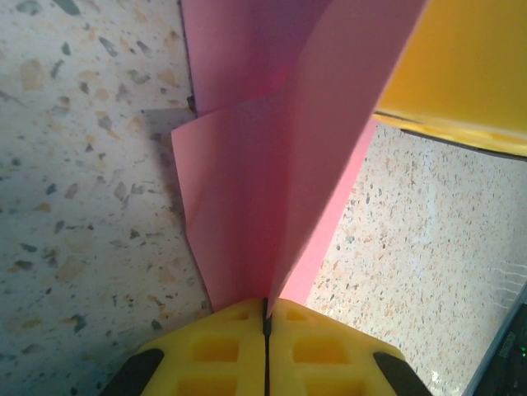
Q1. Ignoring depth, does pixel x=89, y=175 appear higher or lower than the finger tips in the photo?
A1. Higher.

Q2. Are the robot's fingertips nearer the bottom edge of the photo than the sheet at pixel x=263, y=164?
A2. Yes.

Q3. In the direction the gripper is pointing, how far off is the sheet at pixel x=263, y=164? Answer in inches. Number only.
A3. 0.3

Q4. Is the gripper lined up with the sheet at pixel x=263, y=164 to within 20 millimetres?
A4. No.

